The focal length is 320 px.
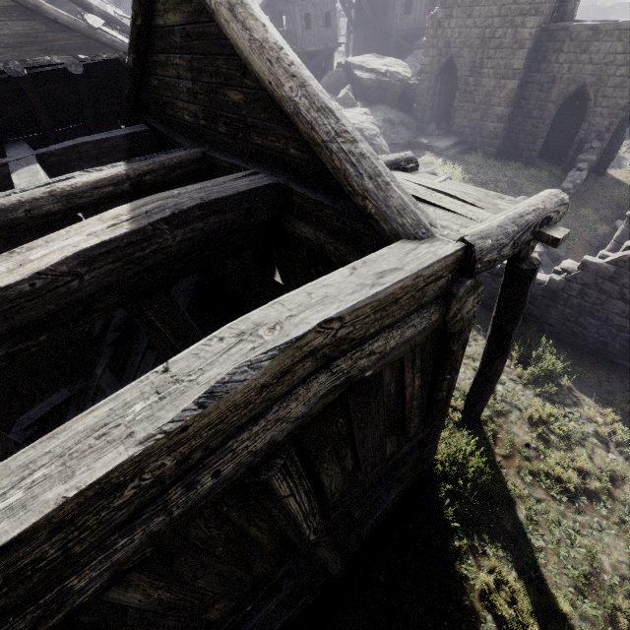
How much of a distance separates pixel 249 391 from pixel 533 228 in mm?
3308

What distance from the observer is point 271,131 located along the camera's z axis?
3713mm

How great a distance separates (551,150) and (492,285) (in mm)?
17171

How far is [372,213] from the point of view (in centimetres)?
276

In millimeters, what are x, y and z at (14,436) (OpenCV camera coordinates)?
(-6597, 2667, 6910)

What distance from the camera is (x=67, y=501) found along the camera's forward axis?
1.31 meters

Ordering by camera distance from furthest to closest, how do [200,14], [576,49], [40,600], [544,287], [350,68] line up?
[350,68] > [576,49] > [544,287] > [200,14] > [40,600]

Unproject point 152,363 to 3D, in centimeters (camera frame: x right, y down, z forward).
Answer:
(-372, 111, 718)

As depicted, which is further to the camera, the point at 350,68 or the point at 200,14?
the point at 350,68

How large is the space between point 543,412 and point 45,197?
10.8 m

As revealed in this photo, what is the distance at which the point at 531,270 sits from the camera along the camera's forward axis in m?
4.36

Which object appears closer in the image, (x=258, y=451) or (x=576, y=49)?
(x=258, y=451)

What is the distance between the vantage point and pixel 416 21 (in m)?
27.5

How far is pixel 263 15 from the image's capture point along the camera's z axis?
330 cm

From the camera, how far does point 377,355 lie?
2.39 metres

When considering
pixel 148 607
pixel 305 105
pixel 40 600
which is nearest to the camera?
pixel 40 600

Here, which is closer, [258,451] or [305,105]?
[258,451]

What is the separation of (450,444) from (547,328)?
19.8ft

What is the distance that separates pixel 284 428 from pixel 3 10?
1513 centimetres

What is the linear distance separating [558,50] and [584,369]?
17066 mm

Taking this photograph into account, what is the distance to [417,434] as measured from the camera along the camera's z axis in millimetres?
4484

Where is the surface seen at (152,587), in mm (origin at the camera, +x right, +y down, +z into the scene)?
(-1053, 1759, 2035)

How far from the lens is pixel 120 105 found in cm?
735
